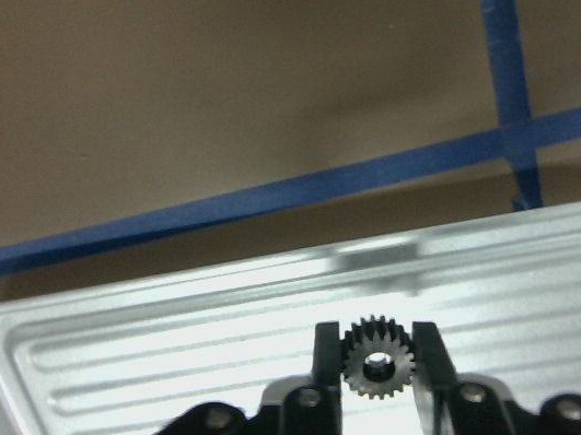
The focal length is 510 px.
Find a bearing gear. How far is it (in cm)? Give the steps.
Position in the image: (378, 359)
Endpoints: (375, 319), (381, 397)
Size in the image = sqrt((381 - 375)**2 + (397 - 319)**2) = 78 px
True size ~ 2.1 cm
Distance = focal length * true size / size in the image = 510 * 2.1 / 78 = 13.7 cm
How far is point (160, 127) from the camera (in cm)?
16.3
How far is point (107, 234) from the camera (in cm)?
17.4
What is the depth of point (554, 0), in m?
0.151
